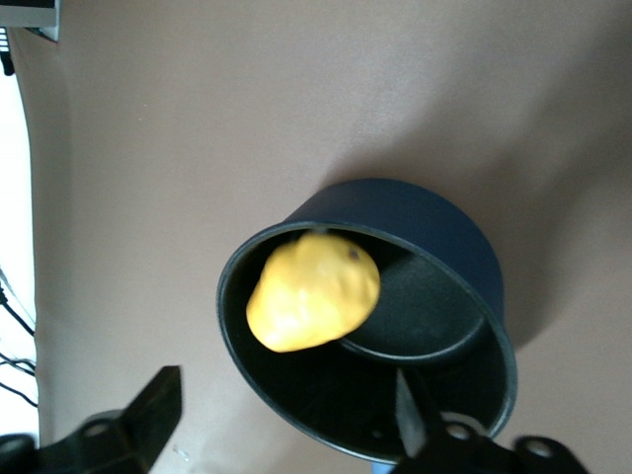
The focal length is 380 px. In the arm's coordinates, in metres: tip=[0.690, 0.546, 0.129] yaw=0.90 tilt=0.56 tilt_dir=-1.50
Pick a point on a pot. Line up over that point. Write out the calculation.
Pot: at (444, 248)
Spot straight below the gripper: (346, 296)
Error right in the image ≈ 0.048 m
Error up in the image ≈ 0.043 m
Image right, in the arm's axes = (cos(yaw), sin(yaw)) = (cos(0.90), sin(0.90)) = (0.622, 0.783)
Image up, in the arm's axes = (-sin(yaw), cos(yaw)) = (-0.783, 0.622)
Move = error right * image right + error up * image up = 0.048 * (0.622, 0.783) + 0.043 * (-0.783, 0.622) = (-0.004, 0.064) m
New position = tip + move = (0.690, 0.546) + (-0.004, 0.064) = (0.686, 0.610) m
Length of the move = sqrt((-0.004)^2 + 0.064^2) = 0.064 m
Lined up to begin with (within 0.02 m)? 0.064 >= 0.02, so no
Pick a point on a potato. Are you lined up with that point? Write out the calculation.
Potato: at (311, 290)
Spot straight below the gripper: (346, 296)
Error right in the image ≈ -0.017 m
Error up in the image ≈ 0.006 m
Image right, in the arm's axes = (cos(yaw), sin(yaw)) = (cos(0.90), sin(0.90)) = (0.622, 0.783)
Image up, in the arm's axes = (-sin(yaw), cos(yaw)) = (-0.783, 0.622)
Move = error right * image right + error up * image up = -0.017 * (0.622, 0.783) + 0.006 * (-0.783, 0.622) = (-0.015, -0.010) m
New position = tip + move = (0.690, 0.546) + (-0.015, -0.010) = (0.675, 0.536) m
Length of the move = sqrt((-0.015)^2 + (-0.010)^2) = 0.018 m
Lined up (within 0.02 m)? 0.018 < 0.02, so yes
